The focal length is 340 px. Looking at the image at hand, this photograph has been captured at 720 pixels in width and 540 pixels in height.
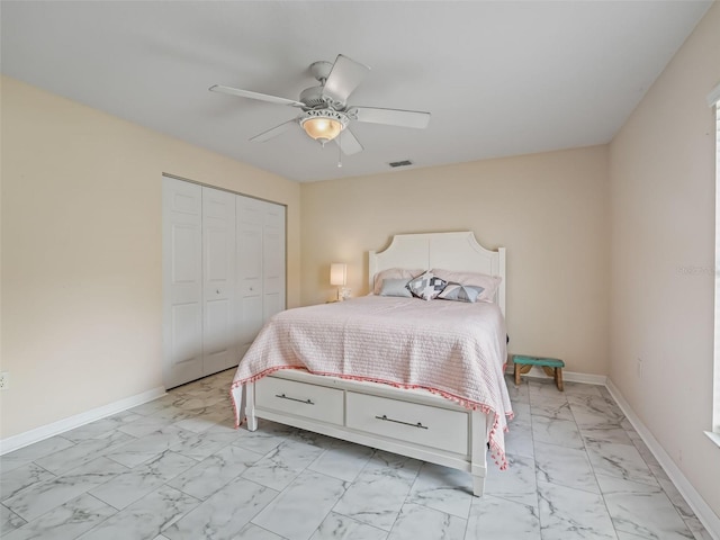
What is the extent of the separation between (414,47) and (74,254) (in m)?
2.68

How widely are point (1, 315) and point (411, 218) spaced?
363 cm

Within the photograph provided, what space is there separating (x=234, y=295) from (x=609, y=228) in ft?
12.8

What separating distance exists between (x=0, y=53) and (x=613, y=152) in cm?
452

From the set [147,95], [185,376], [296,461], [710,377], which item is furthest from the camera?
[185,376]

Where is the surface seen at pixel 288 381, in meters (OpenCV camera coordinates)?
(-0.47, 0.74, 2.25)

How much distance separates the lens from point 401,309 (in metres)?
2.64

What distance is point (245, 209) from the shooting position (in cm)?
399

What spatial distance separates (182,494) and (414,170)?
3.72m

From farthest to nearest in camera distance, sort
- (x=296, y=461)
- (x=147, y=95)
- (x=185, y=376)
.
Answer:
(x=185, y=376)
(x=147, y=95)
(x=296, y=461)

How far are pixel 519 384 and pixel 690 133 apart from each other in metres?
2.42

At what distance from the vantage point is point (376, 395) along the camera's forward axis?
1.97 meters

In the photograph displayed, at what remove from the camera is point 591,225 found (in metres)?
3.36

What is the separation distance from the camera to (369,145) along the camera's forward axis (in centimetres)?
336

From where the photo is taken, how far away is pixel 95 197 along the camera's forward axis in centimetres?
257

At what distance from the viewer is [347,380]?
2.05 metres

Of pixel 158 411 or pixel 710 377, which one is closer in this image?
pixel 710 377

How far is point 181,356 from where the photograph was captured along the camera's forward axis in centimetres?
329

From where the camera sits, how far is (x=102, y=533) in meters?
1.47

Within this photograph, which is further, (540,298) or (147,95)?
(540,298)

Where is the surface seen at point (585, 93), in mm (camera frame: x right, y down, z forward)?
(1558, -1216, 2350)

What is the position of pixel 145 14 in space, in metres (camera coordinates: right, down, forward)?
(-1.02, -1.22, 1.62)

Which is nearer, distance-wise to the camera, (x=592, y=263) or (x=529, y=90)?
(x=529, y=90)
